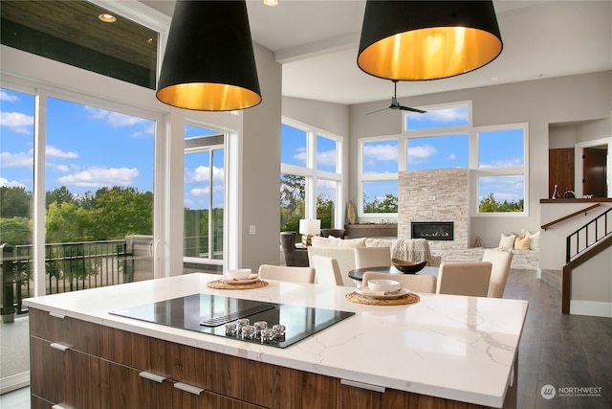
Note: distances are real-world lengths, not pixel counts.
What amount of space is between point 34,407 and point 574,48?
8.92 meters

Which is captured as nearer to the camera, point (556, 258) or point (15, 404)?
point (15, 404)

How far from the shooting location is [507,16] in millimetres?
5348

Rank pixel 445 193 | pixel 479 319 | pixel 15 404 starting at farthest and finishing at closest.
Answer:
pixel 445 193, pixel 15 404, pixel 479 319

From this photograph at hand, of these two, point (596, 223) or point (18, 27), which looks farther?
point (596, 223)

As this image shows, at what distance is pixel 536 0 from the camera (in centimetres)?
470

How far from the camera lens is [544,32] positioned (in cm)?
650

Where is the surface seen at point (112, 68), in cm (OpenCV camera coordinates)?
(-174, -122, 373)

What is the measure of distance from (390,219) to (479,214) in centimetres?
238

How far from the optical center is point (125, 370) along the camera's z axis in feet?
5.32

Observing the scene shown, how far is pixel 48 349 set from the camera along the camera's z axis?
194cm

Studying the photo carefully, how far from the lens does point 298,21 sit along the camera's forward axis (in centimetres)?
503

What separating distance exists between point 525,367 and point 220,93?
3.23m

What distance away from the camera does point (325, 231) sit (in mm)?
10508

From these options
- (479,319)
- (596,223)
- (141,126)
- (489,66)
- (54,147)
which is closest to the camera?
(479,319)

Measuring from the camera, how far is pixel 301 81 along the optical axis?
8.84 meters

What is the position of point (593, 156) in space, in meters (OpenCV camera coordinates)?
(6.65, -1.11, 9.59)

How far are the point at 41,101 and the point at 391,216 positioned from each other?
9.64 metres

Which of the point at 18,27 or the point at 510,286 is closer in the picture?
the point at 18,27

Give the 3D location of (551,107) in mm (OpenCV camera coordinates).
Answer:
(5564, -2191, 9398)

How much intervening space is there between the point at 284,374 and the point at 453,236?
378 inches

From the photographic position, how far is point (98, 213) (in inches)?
142

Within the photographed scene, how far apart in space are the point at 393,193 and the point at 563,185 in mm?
4092
